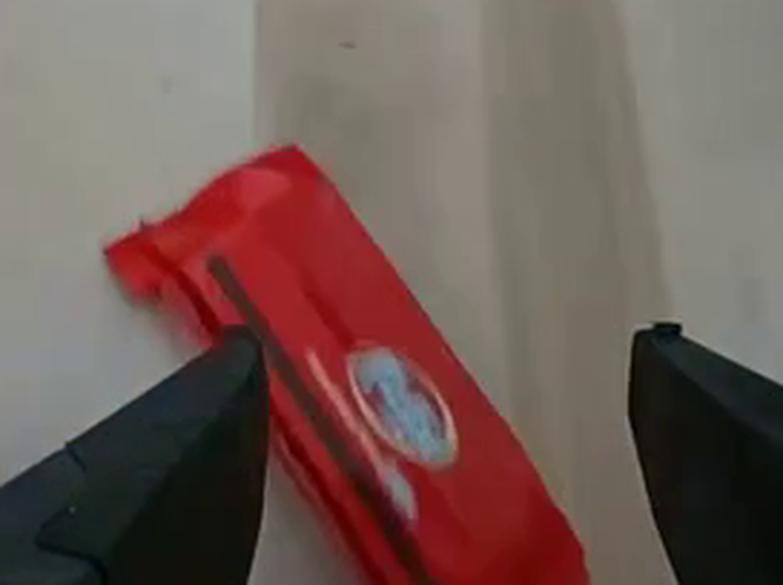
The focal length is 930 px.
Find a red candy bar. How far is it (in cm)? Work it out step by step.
Pixel: (357, 434)
Edge pixels: (299, 488), (461, 364)
Apparent size = sqrt((461 - 299)^2 + (488 - 364)^2) = 204 px
True size: about 3.0 cm
Depth = focal length * true size / apparent size = 930 * 3.0 / 204 = 13.7 cm
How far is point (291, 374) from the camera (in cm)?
13.3
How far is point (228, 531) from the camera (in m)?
0.09
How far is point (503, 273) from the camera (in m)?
0.17
